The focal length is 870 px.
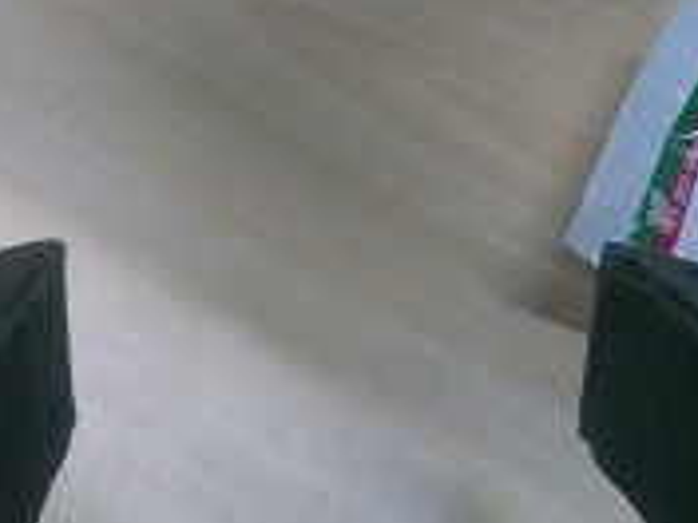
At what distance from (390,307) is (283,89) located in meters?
0.05

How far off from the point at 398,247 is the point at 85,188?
0.06m

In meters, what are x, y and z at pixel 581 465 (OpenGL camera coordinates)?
(0.034, -0.031, -0.136)

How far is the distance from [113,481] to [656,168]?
0.10 m

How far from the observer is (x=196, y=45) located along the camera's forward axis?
6.89 inches

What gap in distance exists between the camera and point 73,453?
0.13 meters

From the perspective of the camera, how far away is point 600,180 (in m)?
0.15

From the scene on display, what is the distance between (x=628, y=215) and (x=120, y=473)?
0.297 feet

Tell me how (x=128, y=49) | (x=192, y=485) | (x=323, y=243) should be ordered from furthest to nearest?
1. (x=128, y=49)
2. (x=323, y=243)
3. (x=192, y=485)

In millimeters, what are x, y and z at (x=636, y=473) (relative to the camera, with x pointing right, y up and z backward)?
(29, -22, -93)

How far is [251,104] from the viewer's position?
16.7 centimetres

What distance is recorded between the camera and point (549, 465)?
0.444ft

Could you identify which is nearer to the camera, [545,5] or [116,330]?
[116,330]

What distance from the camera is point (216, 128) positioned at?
0.16 m

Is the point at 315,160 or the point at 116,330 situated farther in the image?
the point at 315,160

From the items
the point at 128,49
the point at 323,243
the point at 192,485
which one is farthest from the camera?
the point at 128,49

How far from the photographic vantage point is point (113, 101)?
0.541 ft

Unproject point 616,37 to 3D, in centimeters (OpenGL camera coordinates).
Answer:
(5.6, 4.7, -18.8)

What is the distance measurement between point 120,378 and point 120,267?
0.02 m

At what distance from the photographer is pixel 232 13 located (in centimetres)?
18.1

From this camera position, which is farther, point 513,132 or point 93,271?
point 513,132

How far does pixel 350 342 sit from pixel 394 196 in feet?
0.10

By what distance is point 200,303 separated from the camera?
0.14 m
